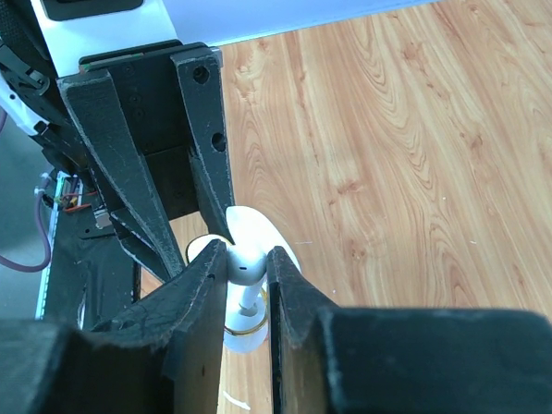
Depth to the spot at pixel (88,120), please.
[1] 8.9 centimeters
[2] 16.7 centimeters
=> [2] 16.7 centimeters
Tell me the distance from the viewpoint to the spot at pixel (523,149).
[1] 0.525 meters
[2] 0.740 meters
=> [1] 0.525 meters
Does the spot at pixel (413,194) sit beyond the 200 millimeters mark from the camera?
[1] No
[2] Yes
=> [2] Yes
